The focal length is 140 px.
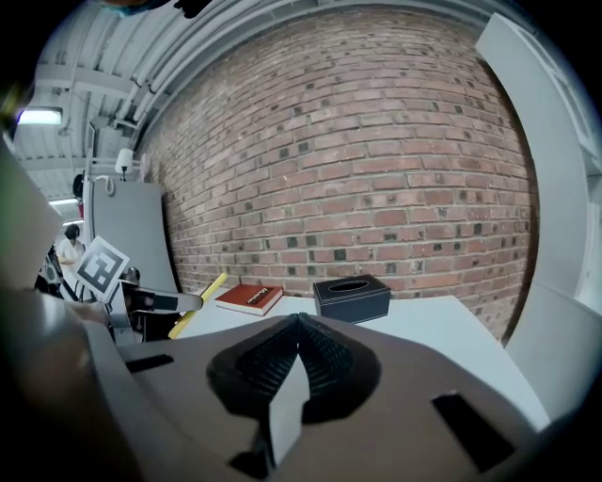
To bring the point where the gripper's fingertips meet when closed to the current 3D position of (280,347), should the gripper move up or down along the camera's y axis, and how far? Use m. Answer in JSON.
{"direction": "down", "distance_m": 0.018}

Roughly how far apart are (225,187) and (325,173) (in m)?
0.473

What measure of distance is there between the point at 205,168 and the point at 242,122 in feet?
1.034

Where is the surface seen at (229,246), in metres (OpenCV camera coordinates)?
(-0.353, 0.023, 0.654)

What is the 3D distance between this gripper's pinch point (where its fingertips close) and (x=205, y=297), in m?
0.187

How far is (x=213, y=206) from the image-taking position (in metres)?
0.654

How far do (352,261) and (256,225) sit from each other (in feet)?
1.335

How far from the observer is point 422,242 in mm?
384

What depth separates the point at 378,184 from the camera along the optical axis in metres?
0.408

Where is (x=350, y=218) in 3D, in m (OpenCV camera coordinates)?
(0.165, -0.076, 0.457)

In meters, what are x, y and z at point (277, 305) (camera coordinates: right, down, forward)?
(-0.087, 0.243, 0.508)

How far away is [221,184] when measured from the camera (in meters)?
0.614

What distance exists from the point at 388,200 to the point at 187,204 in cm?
104.3

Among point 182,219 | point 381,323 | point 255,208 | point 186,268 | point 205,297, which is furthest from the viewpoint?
point 186,268

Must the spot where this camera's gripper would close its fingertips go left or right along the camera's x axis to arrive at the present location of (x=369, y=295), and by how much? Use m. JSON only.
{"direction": "right", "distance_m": 0.186}

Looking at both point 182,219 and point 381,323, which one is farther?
point 182,219

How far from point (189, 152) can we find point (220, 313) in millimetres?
952

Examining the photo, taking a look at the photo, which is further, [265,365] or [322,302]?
[322,302]

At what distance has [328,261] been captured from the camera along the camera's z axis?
19.85 inches

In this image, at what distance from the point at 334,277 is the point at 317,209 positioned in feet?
0.830

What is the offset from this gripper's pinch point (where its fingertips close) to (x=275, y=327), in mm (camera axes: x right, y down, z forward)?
(-11, 6, -18)

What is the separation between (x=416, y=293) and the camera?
0.410 m

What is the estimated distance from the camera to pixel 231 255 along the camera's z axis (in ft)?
2.156

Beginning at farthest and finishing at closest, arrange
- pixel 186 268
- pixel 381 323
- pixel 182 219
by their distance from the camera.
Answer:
pixel 186 268, pixel 182 219, pixel 381 323

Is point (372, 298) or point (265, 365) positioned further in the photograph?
point (372, 298)

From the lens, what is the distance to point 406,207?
0.389 meters

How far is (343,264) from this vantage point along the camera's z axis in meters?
0.487
